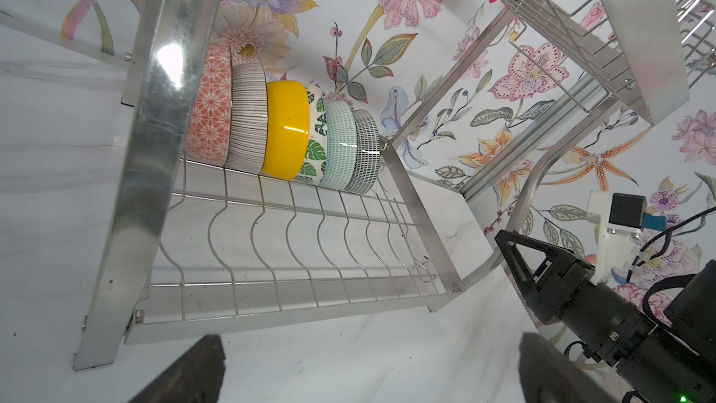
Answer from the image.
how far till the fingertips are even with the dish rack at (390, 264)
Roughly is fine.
287 millimetres ahead.
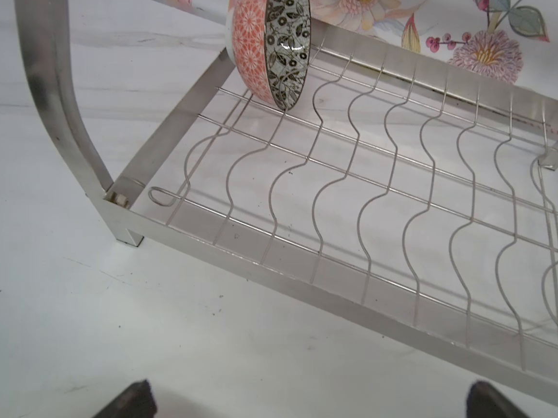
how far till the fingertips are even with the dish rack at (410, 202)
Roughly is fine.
230 millimetres ahead.
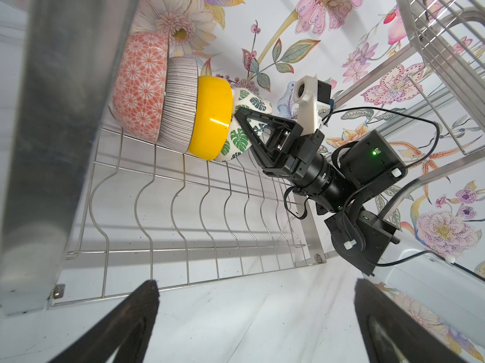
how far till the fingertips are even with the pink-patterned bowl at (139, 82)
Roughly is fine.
143 millimetres ahead.
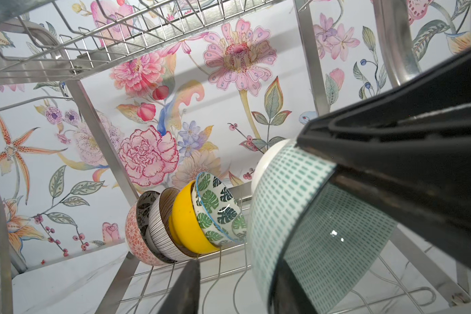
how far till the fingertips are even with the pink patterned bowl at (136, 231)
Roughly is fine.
173 millimetres ahead.
